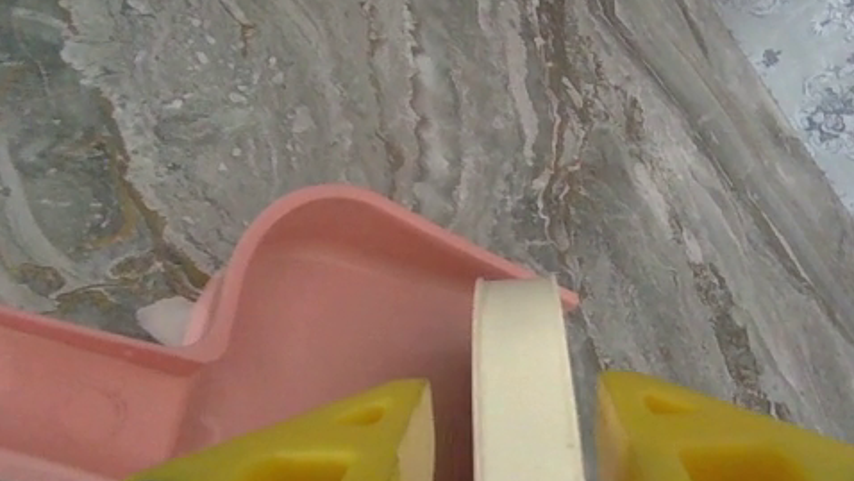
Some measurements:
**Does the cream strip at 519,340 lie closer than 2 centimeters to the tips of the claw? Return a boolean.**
true

